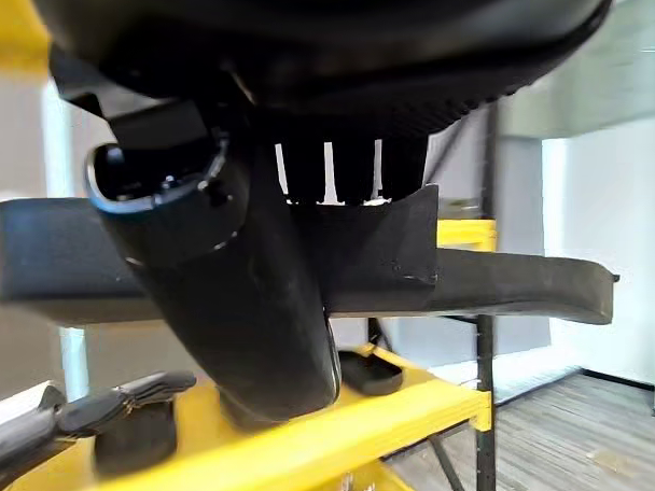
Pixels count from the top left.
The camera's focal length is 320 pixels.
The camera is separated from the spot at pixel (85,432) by 237 millimeters.
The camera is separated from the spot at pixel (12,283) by 75 millimeters.
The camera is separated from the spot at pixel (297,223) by 82 millimeters.
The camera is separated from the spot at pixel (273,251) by 61 millimeters.
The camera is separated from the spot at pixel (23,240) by 76 millimeters.
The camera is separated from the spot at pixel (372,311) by 86 millimeters.
